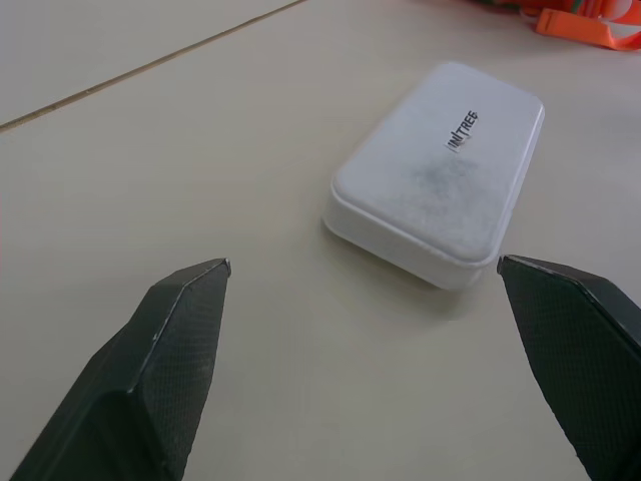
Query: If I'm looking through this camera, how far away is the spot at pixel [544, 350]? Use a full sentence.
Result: From where the picture was taken, the spot at pixel [544, 350] is about 3.2 inches away.
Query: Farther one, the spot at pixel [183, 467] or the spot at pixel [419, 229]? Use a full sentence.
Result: As for the spot at pixel [183, 467] and the spot at pixel [419, 229], the farther away is the spot at pixel [419, 229].
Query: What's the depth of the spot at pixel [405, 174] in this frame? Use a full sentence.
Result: In this image, the depth of the spot at pixel [405, 174] is roughly 6.8 inches.
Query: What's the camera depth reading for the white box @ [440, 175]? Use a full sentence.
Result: In this image, the depth of the white box @ [440, 175] is roughly 6.9 inches.
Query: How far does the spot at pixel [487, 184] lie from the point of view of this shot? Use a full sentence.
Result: The distance between the lens and the spot at pixel [487, 184] is 7.0 inches.
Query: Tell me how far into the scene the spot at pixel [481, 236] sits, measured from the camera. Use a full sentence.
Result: The spot at pixel [481, 236] lies at roughly 6.2 inches from the camera.
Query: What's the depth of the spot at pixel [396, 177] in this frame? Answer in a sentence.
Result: The distance between the camera and the spot at pixel [396, 177] comes out to 6.7 inches.
